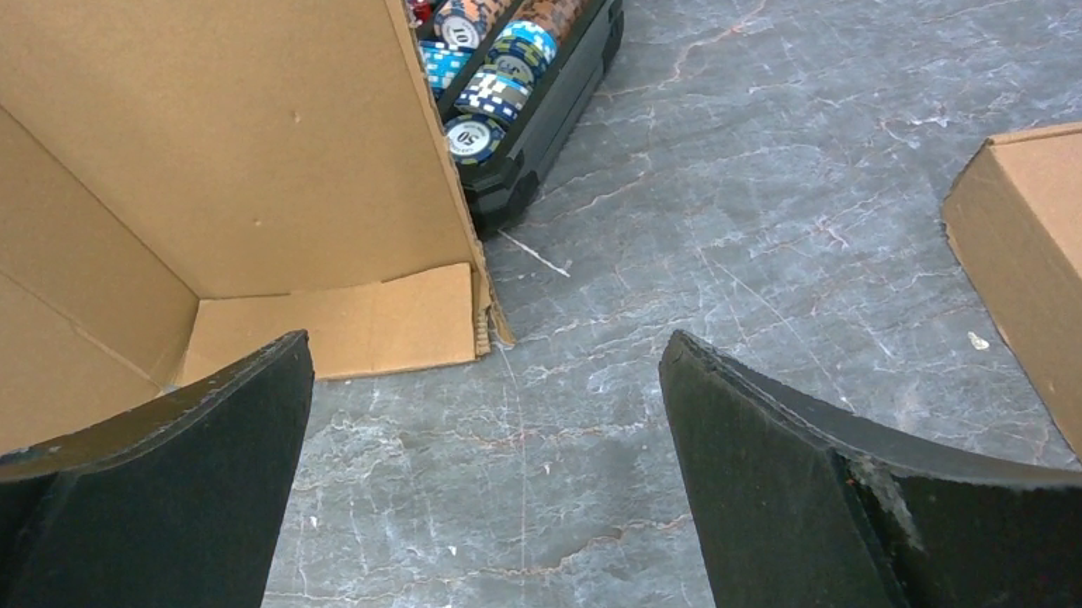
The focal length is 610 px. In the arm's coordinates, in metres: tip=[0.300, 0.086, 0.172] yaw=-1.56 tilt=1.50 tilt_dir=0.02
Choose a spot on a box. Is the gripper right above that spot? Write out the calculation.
Box: at (1018, 202)
Where the gripper would land: (556, 509)
Gap right in the picture ~ 0.220 m
Gap up in the picture ~ 0.110 m
Picture right, in the arm's axes = (cos(yaw), sin(yaw)) = (cos(-1.56), sin(-1.56)) = (0.011, -1.000)
Picture up, in the arm's axes = (-sin(yaw), cos(yaw)) = (1.000, 0.011)
Move = gap right * picture right + gap up * picture up = 0.220 * (0.011, -1.000) + 0.110 * (1.000, 0.011) = (0.112, -0.219) m
New position = tip + move = (0.300, 0.086) + (0.112, -0.219) = (0.412, -0.133) m
Length of the move = sqrt(0.112**2 + (-0.219)**2) = 0.246 m
Lined up (within 0.02 m)? 0.246 >= 0.02, so no
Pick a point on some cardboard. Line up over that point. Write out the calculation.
Cardboard: at (181, 191)
Where the gripper would land: (556, 509)
Gap right in the picture ~ -0.168 m
Gap up in the picture ~ 0.136 m
Picture right, in the arm's axes = (cos(yaw), sin(yaw)) = (cos(-1.56), sin(-1.56)) = (0.011, -1.000)
Picture up, in the arm's axes = (-sin(yaw), cos(yaw)) = (1.000, 0.011)
Move = gap right * picture right + gap up * picture up = -0.168 * (0.011, -1.000) + 0.136 * (1.000, 0.011) = (0.134, 0.169) m
New position = tip + move = (0.300, 0.086) + (0.134, 0.169) = (0.434, 0.255) m
Length of the move = sqrt(0.134**2 + 0.169**2) = 0.216 m
Already lined up (within 0.02 m)? 0.216 >= 0.02, so no
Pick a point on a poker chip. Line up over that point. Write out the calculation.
Poker chip: at (475, 132)
Where the gripper would land: (556, 509)
Gap right in the picture ~ -0.029 m
Gap up in the picture ~ 0.199 m
Picture right, in the arm's axes = (cos(yaw), sin(yaw)) = (cos(-1.56), sin(-1.56)) = (0.011, -1.000)
Picture up, in the arm's axes = (-sin(yaw), cos(yaw)) = (1.000, 0.011)
Move = gap right * picture right + gap up * picture up = -0.029 * (0.011, -1.000) + 0.199 * (1.000, 0.011) = (0.199, 0.031) m
New position = tip + move = (0.300, 0.086) + (0.199, 0.031) = (0.499, 0.117) m
Length of the move = sqrt(0.199**2 + 0.031**2) = 0.201 m
Already lined up (within 0.02 m)? 0.201 >= 0.02, so no
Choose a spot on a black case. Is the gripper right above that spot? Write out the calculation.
Black case: at (500, 181)
Where the gripper would land: (556, 509)
Gap right in the picture ~ -0.013 m
Gap up in the picture ~ 0.155 m
Picture right, in the arm's axes = (cos(yaw), sin(yaw)) = (cos(-1.56), sin(-1.56)) = (0.011, -1.000)
Picture up, in the arm's axes = (-sin(yaw), cos(yaw)) = (1.000, 0.011)
Move = gap right * picture right + gap up * picture up = -0.013 * (0.011, -1.000) + 0.155 * (1.000, 0.011) = (0.155, 0.015) m
New position = tip + move = (0.300, 0.086) + (0.155, 0.015) = (0.455, 0.101) m
Length of the move = sqrt(0.155**2 + 0.015**2) = 0.156 m
Lined up (within 0.02 m)? 0.156 >= 0.02, so no
